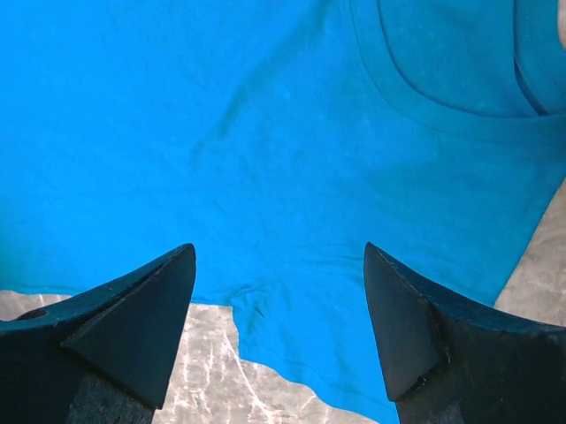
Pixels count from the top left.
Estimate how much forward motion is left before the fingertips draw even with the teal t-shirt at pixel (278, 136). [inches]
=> 4.9
